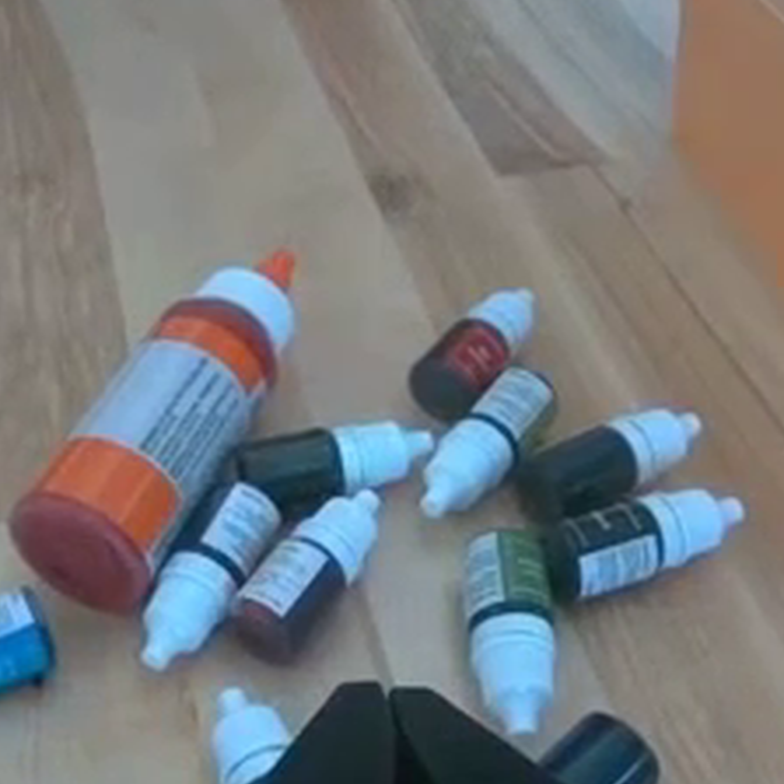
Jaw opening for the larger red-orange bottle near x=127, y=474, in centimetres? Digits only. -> 3.4
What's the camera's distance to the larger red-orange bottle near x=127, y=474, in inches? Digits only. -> 9.9
